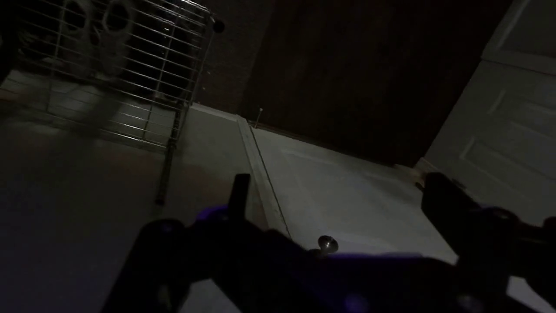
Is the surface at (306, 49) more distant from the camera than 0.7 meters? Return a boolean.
True
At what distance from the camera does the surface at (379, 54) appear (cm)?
166.2 centimeters.
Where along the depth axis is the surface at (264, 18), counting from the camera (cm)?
145.4 centimeters.
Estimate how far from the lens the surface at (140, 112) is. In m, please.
1.230 meters.
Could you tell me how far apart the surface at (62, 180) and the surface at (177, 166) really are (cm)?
30.9 centimeters.
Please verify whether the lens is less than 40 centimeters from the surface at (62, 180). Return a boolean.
False
